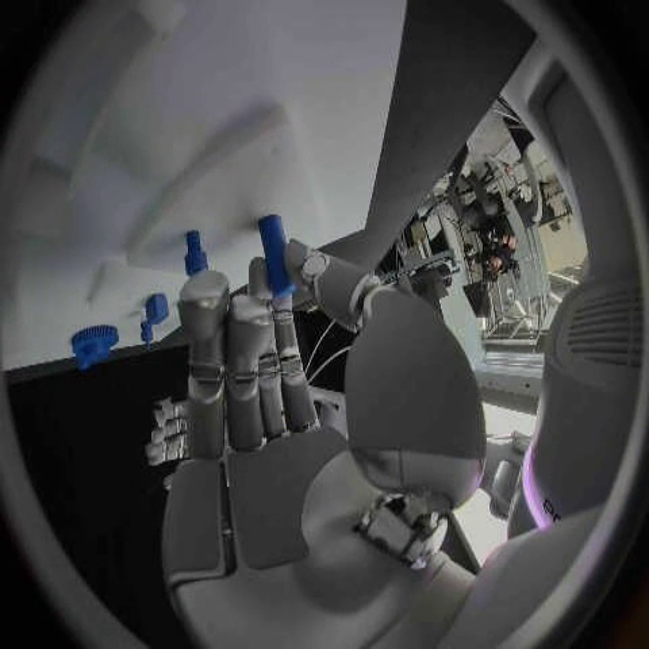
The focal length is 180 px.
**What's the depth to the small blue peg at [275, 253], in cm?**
It's roughly 11 centimeters from the lens.

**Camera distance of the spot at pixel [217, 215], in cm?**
Its depth is about 8 centimeters.

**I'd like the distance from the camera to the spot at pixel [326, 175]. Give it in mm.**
That's 98 millimeters.

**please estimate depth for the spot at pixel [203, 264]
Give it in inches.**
The camera is 3 inches from the spot at pixel [203, 264].

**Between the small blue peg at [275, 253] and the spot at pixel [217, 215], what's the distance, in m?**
It's about 0.04 meters.

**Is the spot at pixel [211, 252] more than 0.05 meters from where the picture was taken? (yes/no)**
Yes

